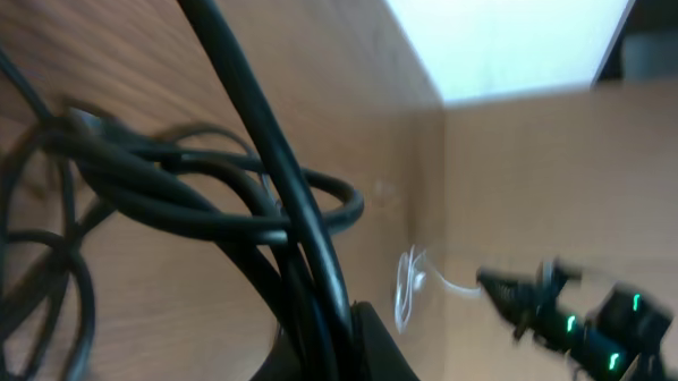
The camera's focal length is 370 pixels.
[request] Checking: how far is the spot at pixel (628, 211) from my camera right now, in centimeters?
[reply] 83.8
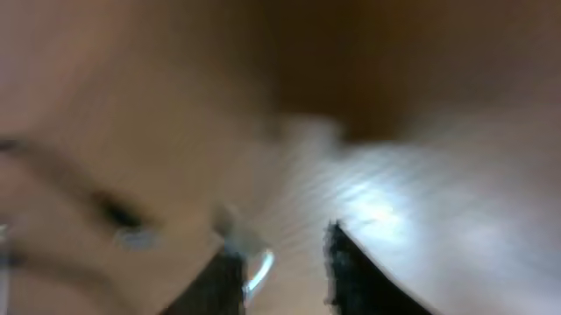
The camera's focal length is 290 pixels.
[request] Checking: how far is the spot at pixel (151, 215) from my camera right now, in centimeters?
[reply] 17.8
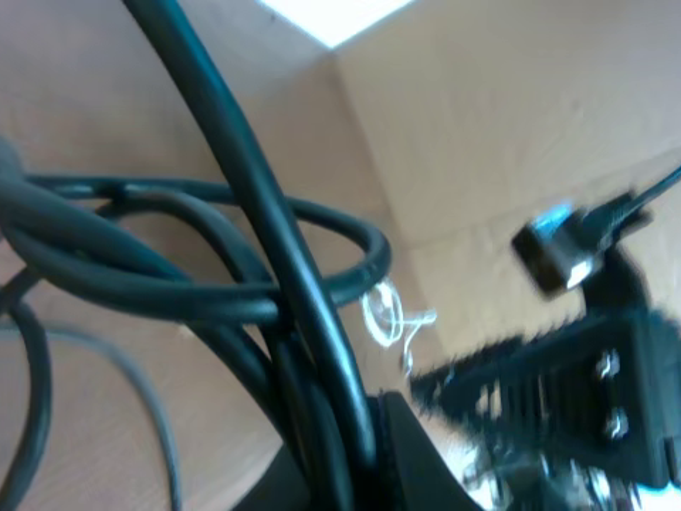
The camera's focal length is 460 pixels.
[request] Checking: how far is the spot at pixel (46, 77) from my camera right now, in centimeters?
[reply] 31.0
